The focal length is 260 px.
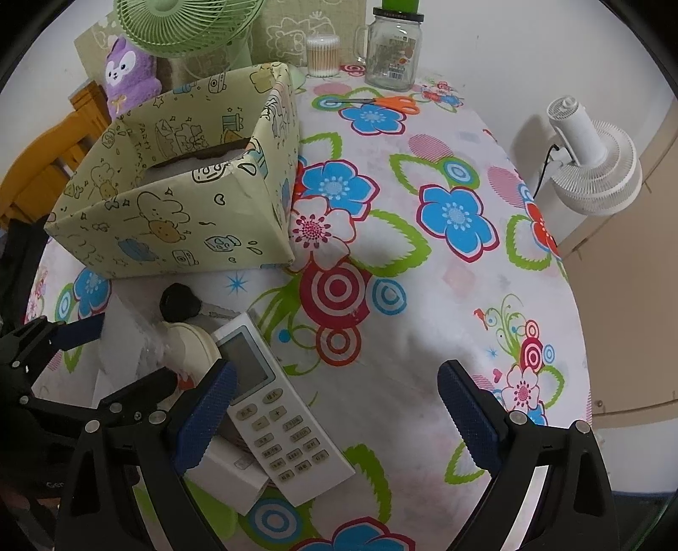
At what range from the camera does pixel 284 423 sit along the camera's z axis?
13.1 centimetres

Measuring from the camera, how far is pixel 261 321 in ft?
0.573

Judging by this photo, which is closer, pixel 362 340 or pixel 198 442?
pixel 198 442

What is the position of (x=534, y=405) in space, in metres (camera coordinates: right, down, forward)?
(0.154, 0.090, 0.145)

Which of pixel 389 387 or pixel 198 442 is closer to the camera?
pixel 198 442

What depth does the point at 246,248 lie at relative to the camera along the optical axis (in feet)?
0.492

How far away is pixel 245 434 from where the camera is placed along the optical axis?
128mm

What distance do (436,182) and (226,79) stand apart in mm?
220

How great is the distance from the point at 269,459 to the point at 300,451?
1.9cm

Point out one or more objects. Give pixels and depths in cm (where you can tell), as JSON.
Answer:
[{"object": "white fan", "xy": [593, 168]}, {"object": "white remote", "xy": [274, 407], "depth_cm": 13.5}, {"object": "purple plush", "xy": [127, 74]}, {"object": "green fan", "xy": [187, 25]}, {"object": "glass jar", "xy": [391, 53]}]

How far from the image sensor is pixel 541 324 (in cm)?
17.0

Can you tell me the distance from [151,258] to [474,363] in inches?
9.54

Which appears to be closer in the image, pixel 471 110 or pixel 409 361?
pixel 409 361

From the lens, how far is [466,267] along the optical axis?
19.0cm

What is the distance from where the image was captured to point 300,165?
23.2 cm

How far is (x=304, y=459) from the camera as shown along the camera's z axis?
0.123 meters

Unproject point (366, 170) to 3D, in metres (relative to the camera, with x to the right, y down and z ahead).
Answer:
(0.028, -0.114, 0.229)

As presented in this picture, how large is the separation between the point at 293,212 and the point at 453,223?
0.452 ft
